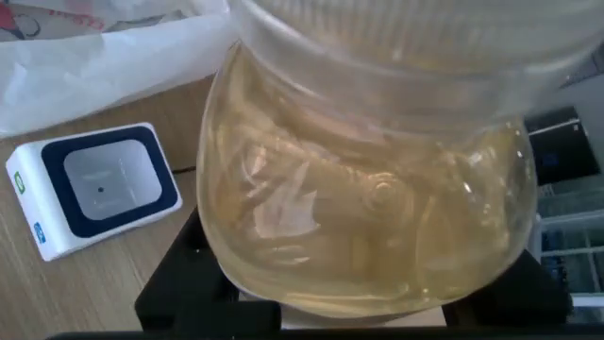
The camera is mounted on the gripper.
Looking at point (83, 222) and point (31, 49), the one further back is point (83, 222).
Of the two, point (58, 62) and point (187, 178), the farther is point (187, 178).
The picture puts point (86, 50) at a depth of 259 mm.
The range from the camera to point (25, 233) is 270 mm.
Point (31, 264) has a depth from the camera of 269 mm.
